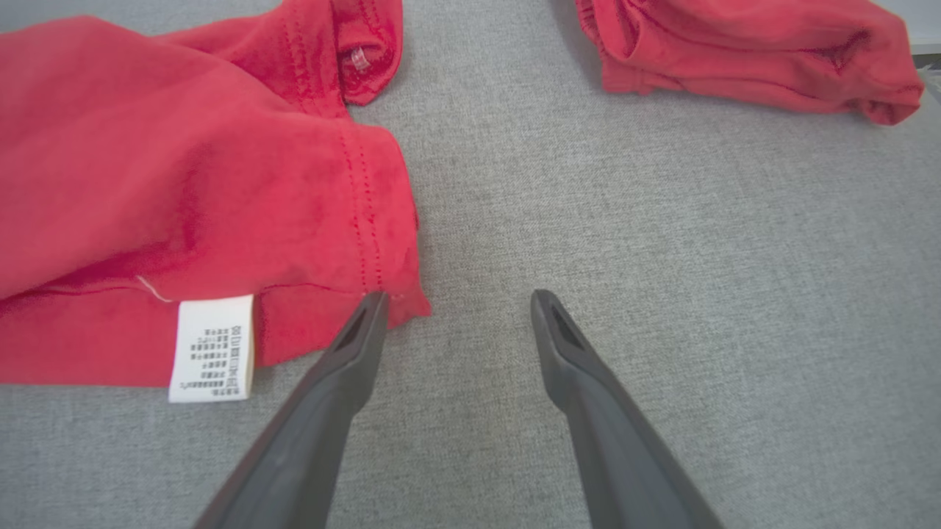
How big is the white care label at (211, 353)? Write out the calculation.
Physical size ≈ 3.2 cm
Endpoints: (211, 300), (211, 402)
Apparent size = 402 − 300 = 102 px
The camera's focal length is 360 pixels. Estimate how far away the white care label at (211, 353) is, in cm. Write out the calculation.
Depth = focal length × physical size / apparent size = 360 × 3.2 / 102 = 11.3 cm
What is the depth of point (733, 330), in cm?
12.8
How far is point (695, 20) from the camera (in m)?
0.127
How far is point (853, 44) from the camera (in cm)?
12.8
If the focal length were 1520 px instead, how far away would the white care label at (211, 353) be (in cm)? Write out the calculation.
Depth = focal length × physical size / apparent size = 1520 × 3.2 / 102 = 47.7 cm
